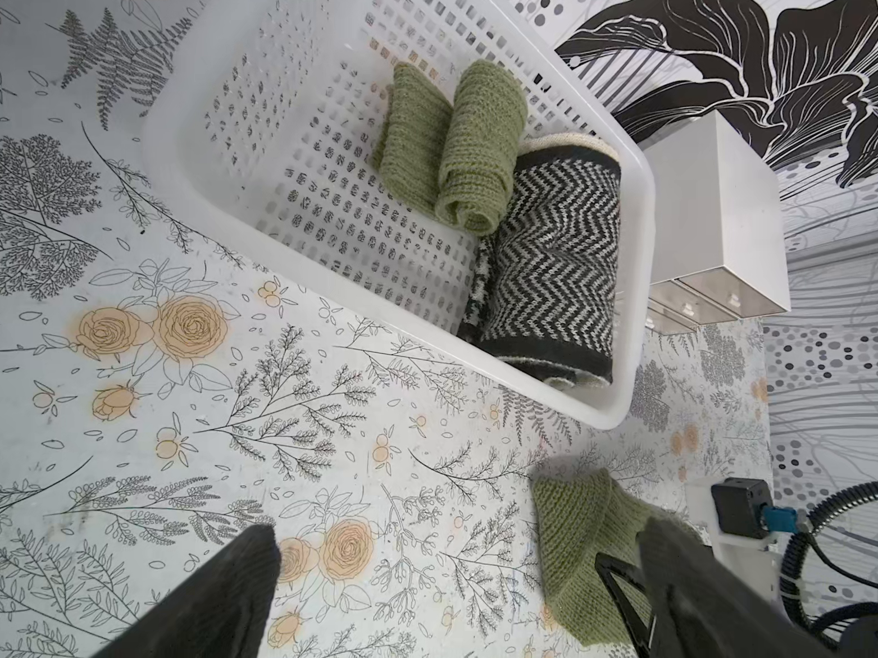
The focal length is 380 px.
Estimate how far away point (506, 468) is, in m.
0.37
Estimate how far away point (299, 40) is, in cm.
26.3
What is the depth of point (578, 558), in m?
0.37
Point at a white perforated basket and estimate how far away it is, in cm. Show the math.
Position in the image: (264, 118)
Opposite edges: (189, 33), (650, 261)
Apparent span = sqrt((650 - 189)**2 + (261 - 33)**2) = 514 px
Physical span ~ 36.5 cm
Distance = focal length * physical span / apparent span = 380 * 36.5 / 514 = 27.0 cm
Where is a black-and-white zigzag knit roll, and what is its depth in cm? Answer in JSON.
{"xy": [545, 329], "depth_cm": 28.7}
